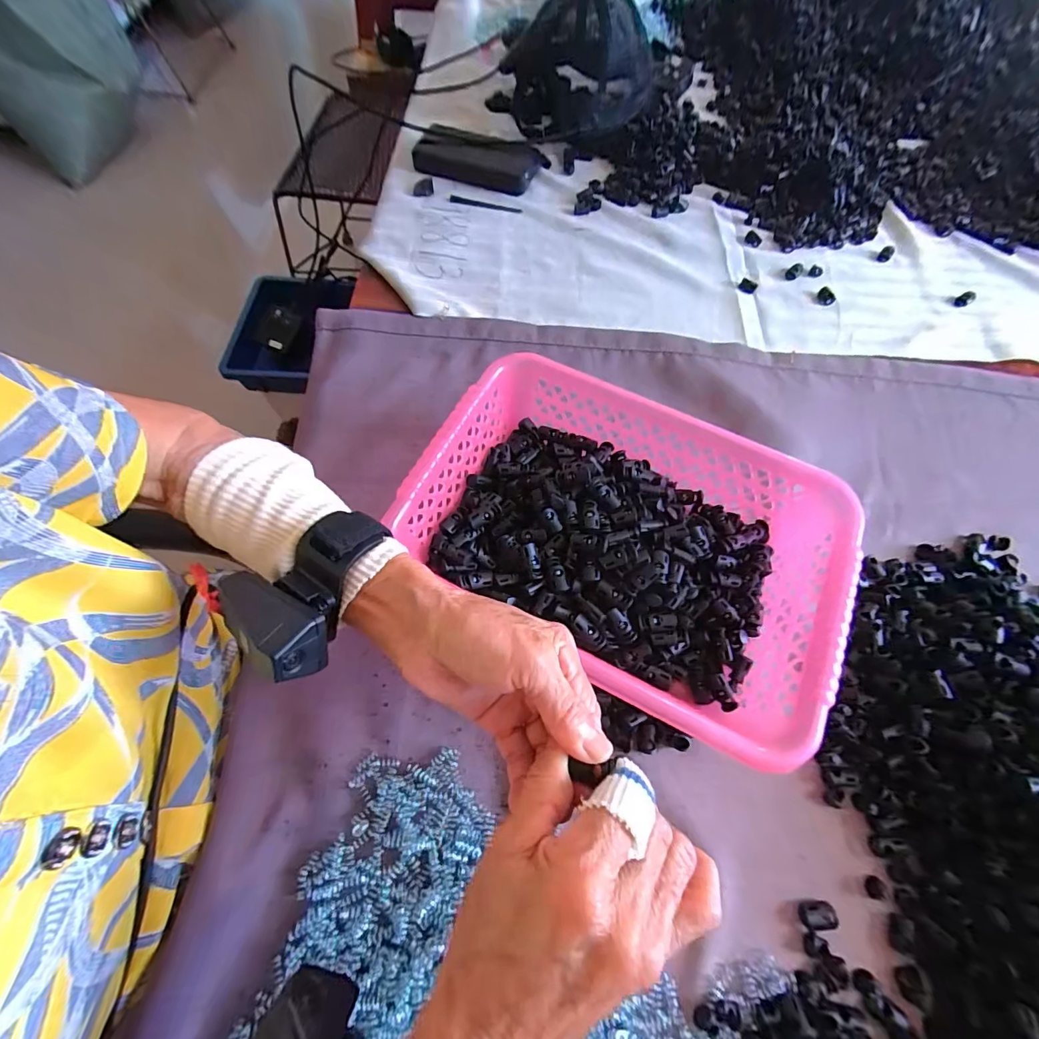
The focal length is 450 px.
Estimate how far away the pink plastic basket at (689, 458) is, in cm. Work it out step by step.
Edges: (406, 476), (838, 690)
Physical size ≈ 37.8 cm
Apparent size = √((838 − 406)² + (690 − 476)²) = 482 px
Depth = focal length × physical size ÷ apparent size = 450 × 37.8 ÷ 482 = 35.3 cm
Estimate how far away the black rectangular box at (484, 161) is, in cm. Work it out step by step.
Edges: (414, 145), (537, 173)
Physical size ≈ 16.8 cm
Apparent size = √((537 − 414)² + (173 − 145)²) = 126 px
Depth = focal length × physical size ÷ apparent size = 450 × 16.8 ÷ 126 = 60.0 cm
